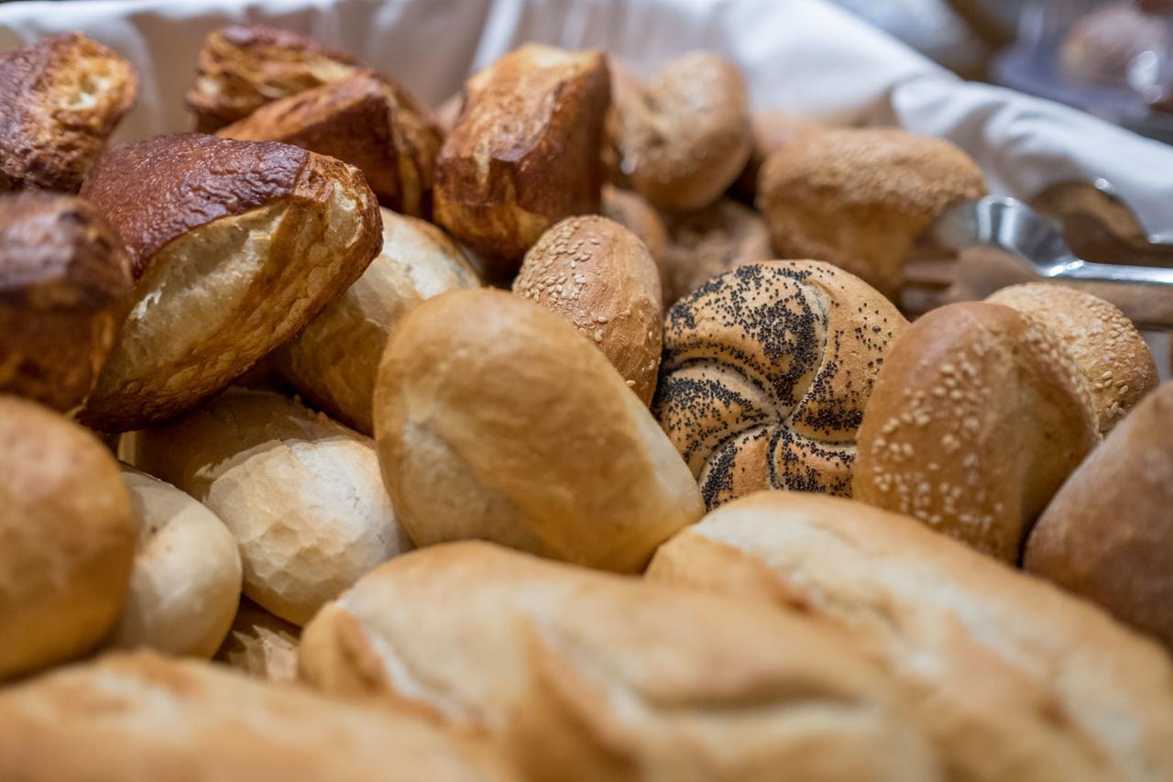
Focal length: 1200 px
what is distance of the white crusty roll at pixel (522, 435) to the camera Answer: 32.8 cm, roughly.
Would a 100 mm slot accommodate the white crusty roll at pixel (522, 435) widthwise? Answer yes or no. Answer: Yes
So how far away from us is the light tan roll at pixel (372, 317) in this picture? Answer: Around 41.5 cm.
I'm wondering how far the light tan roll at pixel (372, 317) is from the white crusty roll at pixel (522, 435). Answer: It comes to 11.0 cm.
